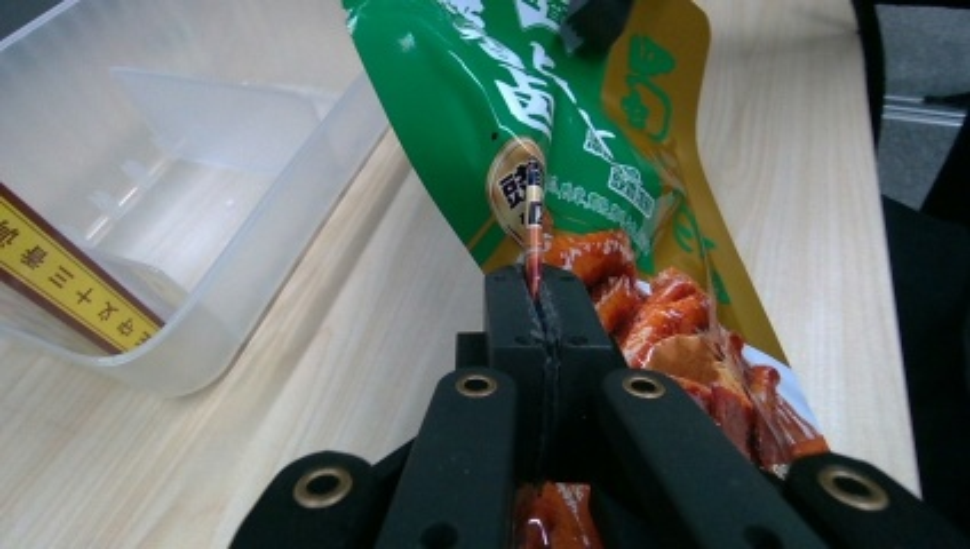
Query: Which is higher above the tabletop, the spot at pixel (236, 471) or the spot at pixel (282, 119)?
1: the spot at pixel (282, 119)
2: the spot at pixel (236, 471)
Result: 1
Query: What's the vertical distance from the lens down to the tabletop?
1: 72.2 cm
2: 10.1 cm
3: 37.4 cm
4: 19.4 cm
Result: 4
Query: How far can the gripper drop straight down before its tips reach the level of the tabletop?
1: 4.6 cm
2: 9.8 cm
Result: 2
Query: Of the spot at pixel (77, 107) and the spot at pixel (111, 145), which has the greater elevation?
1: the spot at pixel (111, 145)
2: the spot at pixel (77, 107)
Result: 2
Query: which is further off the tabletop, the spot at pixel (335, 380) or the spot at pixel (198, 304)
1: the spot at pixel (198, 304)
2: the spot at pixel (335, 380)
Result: 1
